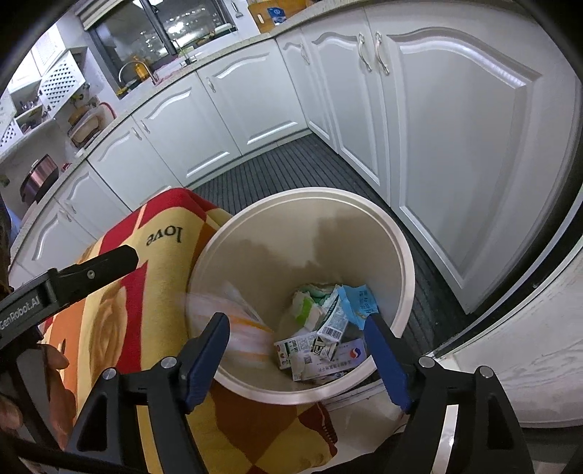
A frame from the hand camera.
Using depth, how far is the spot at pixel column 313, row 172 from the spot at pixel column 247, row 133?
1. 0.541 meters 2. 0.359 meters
1
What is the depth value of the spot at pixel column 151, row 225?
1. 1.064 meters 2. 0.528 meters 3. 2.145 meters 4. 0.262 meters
4
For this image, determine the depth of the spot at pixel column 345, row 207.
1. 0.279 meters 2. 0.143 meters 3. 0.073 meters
1
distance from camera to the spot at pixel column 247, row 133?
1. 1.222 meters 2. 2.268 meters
1
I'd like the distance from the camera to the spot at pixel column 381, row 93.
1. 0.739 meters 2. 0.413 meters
2
